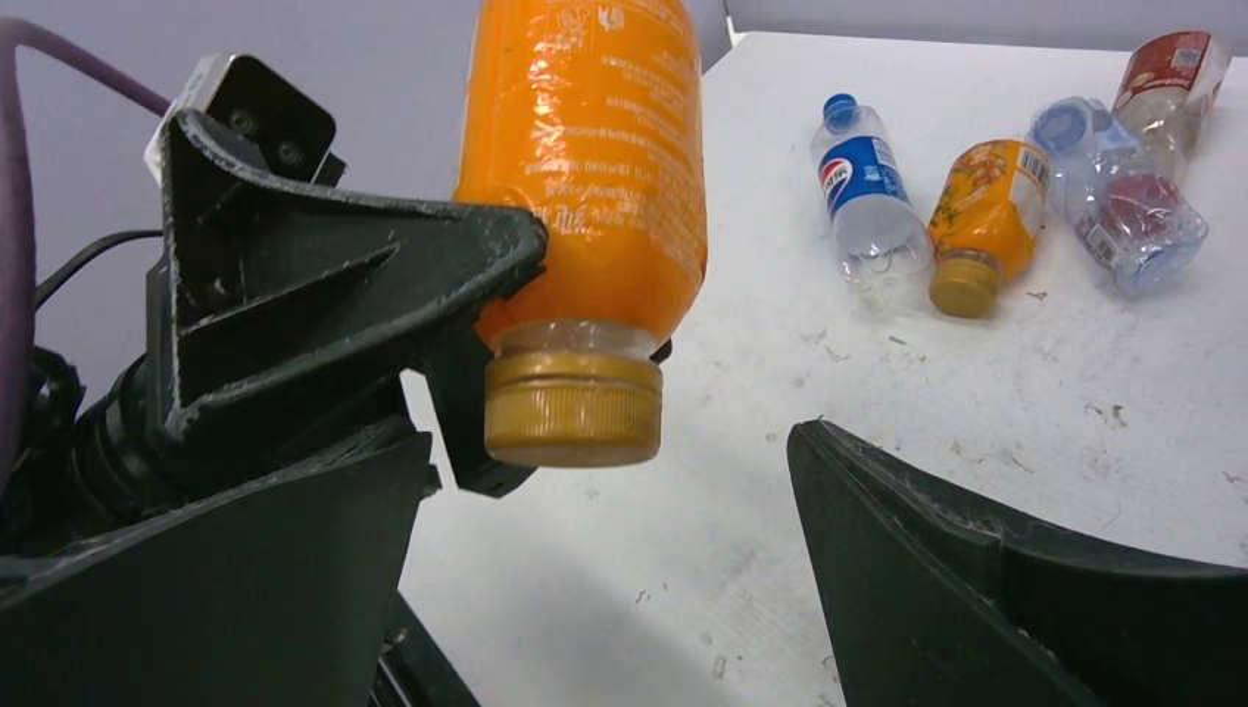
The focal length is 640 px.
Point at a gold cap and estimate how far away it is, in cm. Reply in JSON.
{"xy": [574, 401], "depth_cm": 12.7}
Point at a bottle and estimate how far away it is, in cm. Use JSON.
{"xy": [985, 221], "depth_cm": 40.2}
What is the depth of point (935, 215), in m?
0.448
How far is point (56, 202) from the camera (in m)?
0.443
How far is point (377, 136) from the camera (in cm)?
57.3
